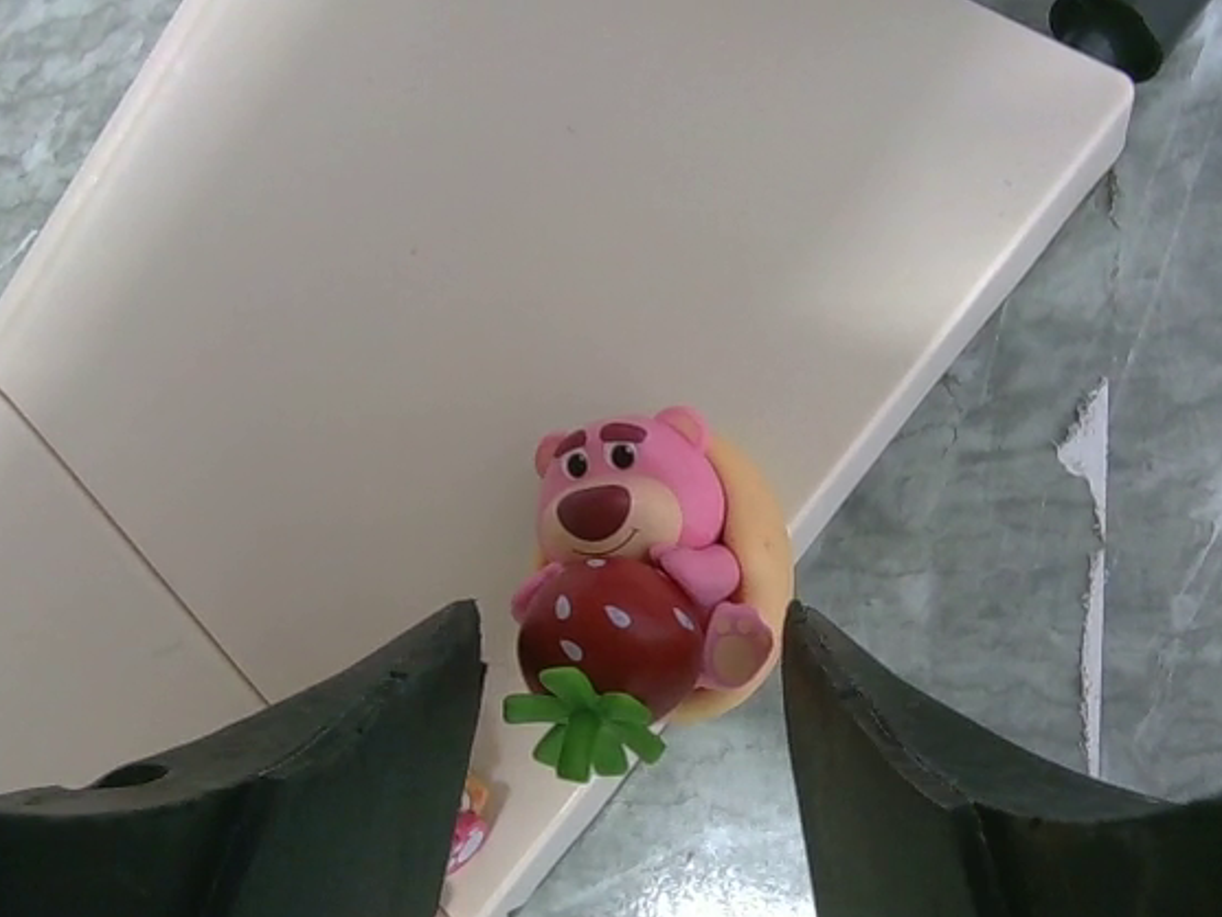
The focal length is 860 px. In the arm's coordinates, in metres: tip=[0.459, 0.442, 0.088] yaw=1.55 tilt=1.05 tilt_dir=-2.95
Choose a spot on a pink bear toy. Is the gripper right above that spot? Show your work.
Pink bear toy: pixel (630, 485)
Spot straight below the gripper: (628, 626)
Offset right in the image ≈ 0.004 m
Offset up in the image ≈ 0.023 m
Image right, in the arm's axes = (cos(yaw), sin(yaw)) = (cos(1.55), sin(1.55)) = (0.021, 1.000)
Image up, in the arm's axes = (-sin(yaw), cos(yaw)) = (-1.000, 0.021)
Move = offset right × image right + offset up × image up = 0.004 × (0.021, 1.000) + 0.023 × (-1.000, 0.021) = (-0.023, 0.004) m
Goal = tip + move = (0.459, 0.442) + (-0.023, 0.004) = (0.436, 0.446) m
Distance to move = √((-0.023)² + 0.004²) = 0.023 m
Lined up (within 0.02 m)? 0.023 ≥ 0.02, so no
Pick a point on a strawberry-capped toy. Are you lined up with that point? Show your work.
Strawberry-capped toy: pixel (650, 610)
Spot straight below the gripper: (628, 626)
Offset right in the image ≈ 0.009 m
Offset up in the image ≈ 0.002 m
Image right, in the arm's axes = (cos(yaw), sin(yaw)) = (cos(1.55), sin(1.55)) = (0.021, 1.000)
Image up, in the arm's axes = (-sin(yaw), cos(yaw)) = (-1.000, 0.021)
Move = offset right × image right + offset up × image up = 0.009 × (0.021, 1.000) + 0.002 × (-1.000, 0.021) = (-0.002, 0.009) m
Goal = tip + move = (0.459, 0.442) + (-0.002, 0.009) = (0.457, 0.451) m
Distance to move = √((-0.002)² + 0.009²) = 0.009 m
Lined up (within 0.02 m)? 0.009 < 0.02, so yes
